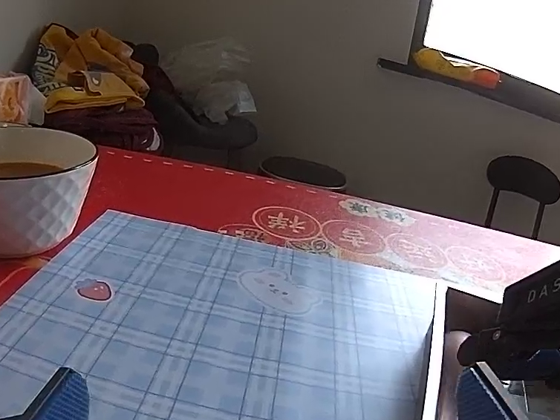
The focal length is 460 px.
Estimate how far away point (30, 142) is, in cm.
38.1
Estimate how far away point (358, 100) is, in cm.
123.1
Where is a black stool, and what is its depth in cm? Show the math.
Position in the image: (336, 177)
Endpoints: (261, 163), (346, 181)
Size in pixels = √((346 − 261)² + (181 − 163)²) = 87 px
Physical size ≈ 22.7 cm
Distance from the camera = focal length × physical size ÷ size in pixels = 460 × 22.7 ÷ 87 = 120.0 cm
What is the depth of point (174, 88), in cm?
100.0
